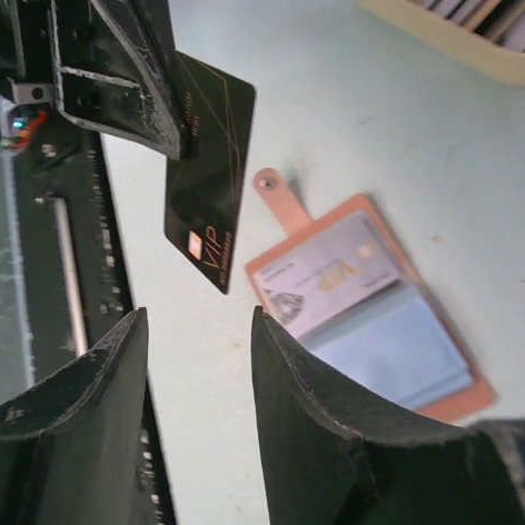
[request] Is the glossy black plastic card within 2 centimetres of the gripper's line of approach?
[reply] Yes.
[request] What depth would a depth sensor at the camera report for the glossy black plastic card? No need to be exact. Write numbers in words.
[reply] Eighteen centimetres.
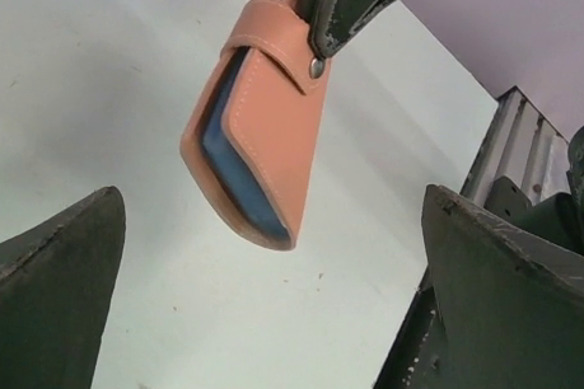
[request] Is the blue credit card within 0.91 centimetres of the gripper's line of approach?
[reply] No.
[request] What depth would a depth sensor at the camera report for the card holder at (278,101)? No need to be exact. Write numbers in words.
[reply] Nineteen centimetres.
